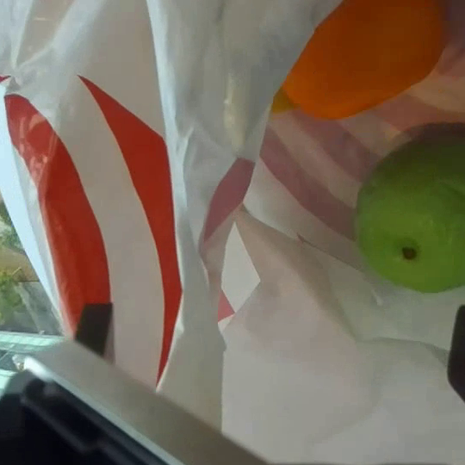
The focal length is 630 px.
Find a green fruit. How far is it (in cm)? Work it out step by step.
Position in the image: (440, 196)
Opposite edges: (433, 138), (444, 290)
Size in the image = √((444 - 433)² + (290 - 138)²) = 152 px
Physical size ≈ 7.2 cm
Depth = focal length × physical size / size in the image = 630 × 7.2 / 152 = 29.8 cm
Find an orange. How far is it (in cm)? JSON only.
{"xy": [371, 52], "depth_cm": 28.3}
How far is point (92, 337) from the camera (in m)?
0.14
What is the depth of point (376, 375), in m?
0.33
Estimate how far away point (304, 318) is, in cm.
37.3
